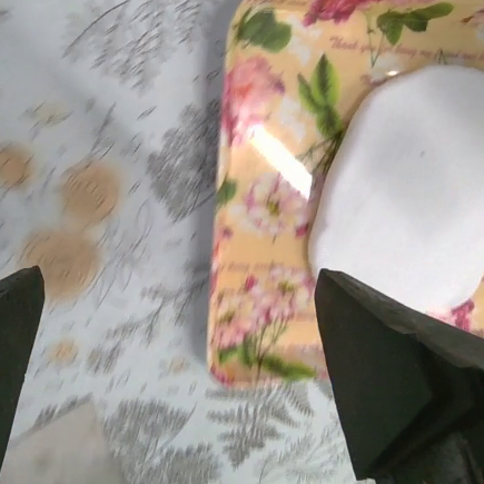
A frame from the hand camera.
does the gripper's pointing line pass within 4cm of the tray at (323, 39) no
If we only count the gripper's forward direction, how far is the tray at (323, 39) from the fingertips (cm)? ~13.6cm
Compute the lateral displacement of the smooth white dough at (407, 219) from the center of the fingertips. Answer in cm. 12.7cm to the right
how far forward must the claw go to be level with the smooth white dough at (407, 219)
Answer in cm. ~9.3cm
